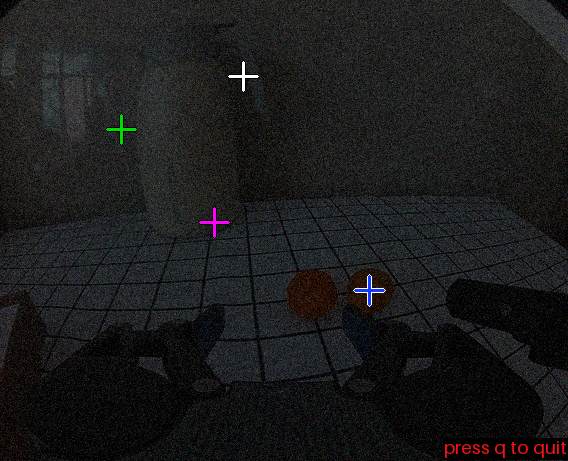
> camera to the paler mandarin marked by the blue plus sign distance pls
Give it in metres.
0.194 m
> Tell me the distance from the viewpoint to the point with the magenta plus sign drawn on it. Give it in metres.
0.320 m
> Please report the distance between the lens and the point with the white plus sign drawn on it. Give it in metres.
0.347 m
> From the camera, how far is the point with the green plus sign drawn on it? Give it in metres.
0.354 m
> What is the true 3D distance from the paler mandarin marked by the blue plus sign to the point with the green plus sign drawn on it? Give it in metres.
0.437 m
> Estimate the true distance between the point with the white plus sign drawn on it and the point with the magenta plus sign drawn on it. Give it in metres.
0.236 m
